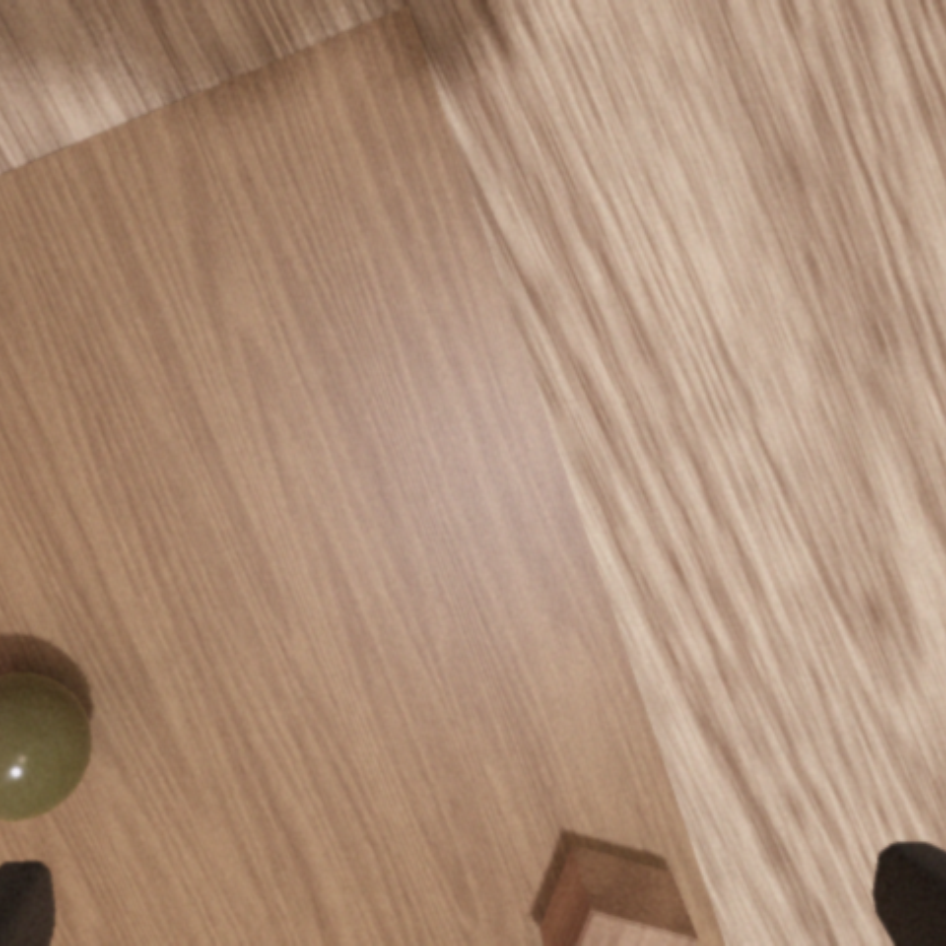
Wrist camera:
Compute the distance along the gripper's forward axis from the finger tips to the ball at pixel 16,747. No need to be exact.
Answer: 0.20 meters.
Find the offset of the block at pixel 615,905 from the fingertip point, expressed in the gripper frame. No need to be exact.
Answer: 0.08 meters right, 0.17 meters down, 0.20 meters forward.
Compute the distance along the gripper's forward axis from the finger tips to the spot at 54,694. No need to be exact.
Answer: 0.22 meters.
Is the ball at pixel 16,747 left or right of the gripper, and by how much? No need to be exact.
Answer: 0.10 meters left.
